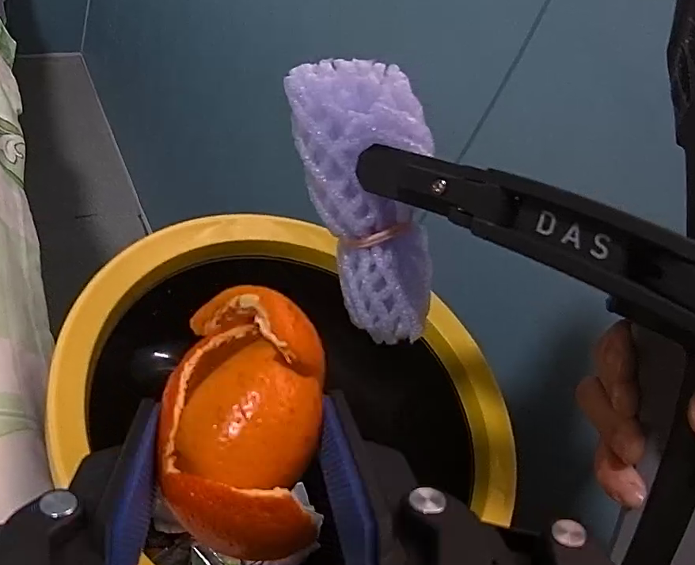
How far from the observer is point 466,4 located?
0.347 metres

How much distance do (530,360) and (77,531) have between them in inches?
13.99

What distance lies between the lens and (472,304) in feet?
1.320

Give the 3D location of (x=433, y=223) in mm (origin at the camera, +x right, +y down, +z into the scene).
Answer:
(76, -51, 423)

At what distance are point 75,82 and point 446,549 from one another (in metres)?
1.622

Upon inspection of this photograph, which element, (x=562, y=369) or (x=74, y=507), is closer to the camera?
(x=74, y=507)

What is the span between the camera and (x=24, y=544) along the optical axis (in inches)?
2.16

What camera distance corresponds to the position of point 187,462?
0.092 meters

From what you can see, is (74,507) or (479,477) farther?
(479,477)

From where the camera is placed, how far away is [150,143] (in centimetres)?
94.1

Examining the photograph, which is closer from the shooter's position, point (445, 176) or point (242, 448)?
point (242, 448)

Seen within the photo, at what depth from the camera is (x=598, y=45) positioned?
276 millimetres

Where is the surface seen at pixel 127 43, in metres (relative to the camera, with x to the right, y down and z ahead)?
(-0.512, -0.596, 1.004)

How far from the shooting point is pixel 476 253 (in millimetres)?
393

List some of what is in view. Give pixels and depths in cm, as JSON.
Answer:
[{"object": "orange peel", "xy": [248, 409], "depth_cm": 9.5}]

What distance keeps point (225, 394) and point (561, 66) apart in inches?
12.86

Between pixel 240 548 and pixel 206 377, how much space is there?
0.130 ft

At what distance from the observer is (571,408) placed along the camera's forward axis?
1.101ft
